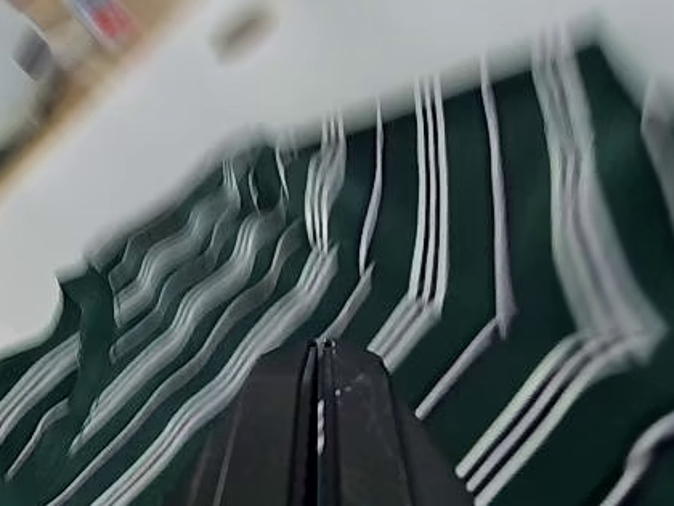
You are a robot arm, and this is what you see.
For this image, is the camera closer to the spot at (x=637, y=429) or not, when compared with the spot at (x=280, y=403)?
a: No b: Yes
a: No
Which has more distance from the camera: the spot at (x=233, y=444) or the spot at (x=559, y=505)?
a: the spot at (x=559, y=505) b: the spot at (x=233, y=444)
a: the spot at (x=559, y=505)
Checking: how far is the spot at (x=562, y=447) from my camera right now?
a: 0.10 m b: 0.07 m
a: 0.10 m
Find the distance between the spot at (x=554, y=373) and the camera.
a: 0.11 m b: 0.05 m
a: 0.11 m
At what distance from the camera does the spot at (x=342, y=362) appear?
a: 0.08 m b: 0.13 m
a: 0.08 m
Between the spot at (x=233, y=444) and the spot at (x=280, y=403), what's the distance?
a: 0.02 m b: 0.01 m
b: 0.01 m
